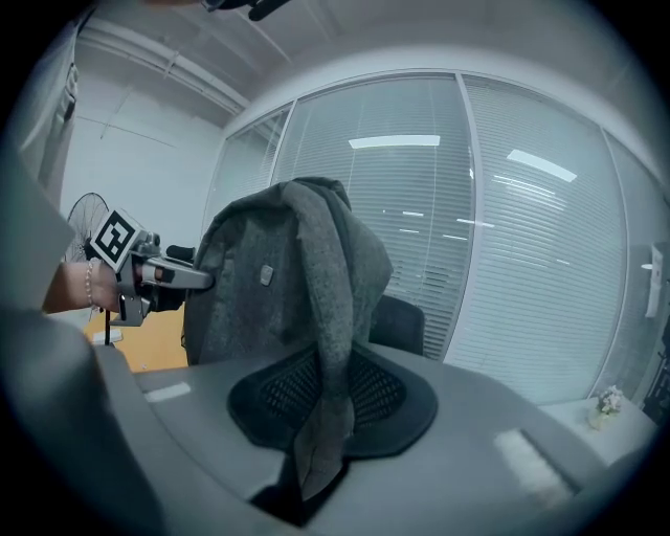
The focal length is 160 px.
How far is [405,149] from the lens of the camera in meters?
0.578

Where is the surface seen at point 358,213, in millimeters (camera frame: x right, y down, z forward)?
(101, -234, 672)

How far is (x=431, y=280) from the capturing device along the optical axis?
54.2cm

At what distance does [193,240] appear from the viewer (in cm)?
142.9

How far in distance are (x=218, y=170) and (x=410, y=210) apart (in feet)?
6.517

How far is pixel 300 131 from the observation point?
0.843 m

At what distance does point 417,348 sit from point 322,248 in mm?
460

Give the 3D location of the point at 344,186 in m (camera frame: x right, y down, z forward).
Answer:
(0.044, -0.375, 0.702)

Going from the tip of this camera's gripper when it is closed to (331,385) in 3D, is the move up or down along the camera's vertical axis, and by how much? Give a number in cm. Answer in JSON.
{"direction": "down", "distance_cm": 2.9}

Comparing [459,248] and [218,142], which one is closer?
[459,248]

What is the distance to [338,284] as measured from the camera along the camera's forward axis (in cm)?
10.0

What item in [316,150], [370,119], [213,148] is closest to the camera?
[370,119]

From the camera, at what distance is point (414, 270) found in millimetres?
574

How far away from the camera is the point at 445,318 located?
51.3cm

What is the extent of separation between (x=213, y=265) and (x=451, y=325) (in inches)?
28.27

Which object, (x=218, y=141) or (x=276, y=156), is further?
(x=218, y=141)

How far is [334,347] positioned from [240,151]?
1.817 metres

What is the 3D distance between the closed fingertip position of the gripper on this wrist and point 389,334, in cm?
44.3

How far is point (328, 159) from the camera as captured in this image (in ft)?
2.453

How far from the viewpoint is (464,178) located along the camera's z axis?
1.560 ft

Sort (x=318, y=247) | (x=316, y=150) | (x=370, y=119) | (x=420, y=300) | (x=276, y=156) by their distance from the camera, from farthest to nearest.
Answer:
1. (x=276, y=156)
2. (x=316, y=150)
3. (x=370, y=119)
4. (x=420, y=300)
5. (x=318, y=247)

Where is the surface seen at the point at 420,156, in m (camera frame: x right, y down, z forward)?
(0.363, -0.470, 0.551)

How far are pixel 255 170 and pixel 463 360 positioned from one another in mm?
1648

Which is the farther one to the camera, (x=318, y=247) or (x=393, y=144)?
(x=393, y=144)

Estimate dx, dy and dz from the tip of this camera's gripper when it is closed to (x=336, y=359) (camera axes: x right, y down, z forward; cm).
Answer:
(0.8, 0.8, -1.3)

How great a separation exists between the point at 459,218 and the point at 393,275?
34.2 cm

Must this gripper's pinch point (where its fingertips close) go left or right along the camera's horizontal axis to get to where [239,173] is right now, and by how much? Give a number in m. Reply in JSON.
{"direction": "left", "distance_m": 0.830}
